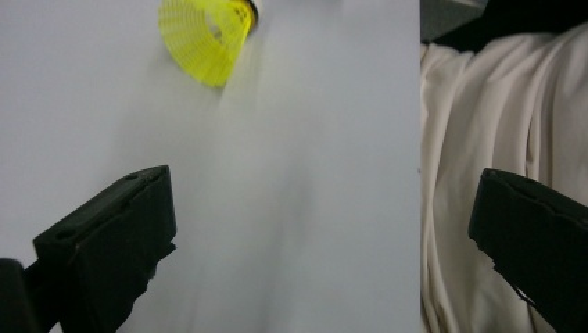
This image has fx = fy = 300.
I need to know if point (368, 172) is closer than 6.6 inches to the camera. no
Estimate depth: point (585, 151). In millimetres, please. 210
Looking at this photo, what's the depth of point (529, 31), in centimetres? 32.6
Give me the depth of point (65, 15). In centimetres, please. 24.1
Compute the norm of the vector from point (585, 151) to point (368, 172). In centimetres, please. 15.0
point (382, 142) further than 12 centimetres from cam yes
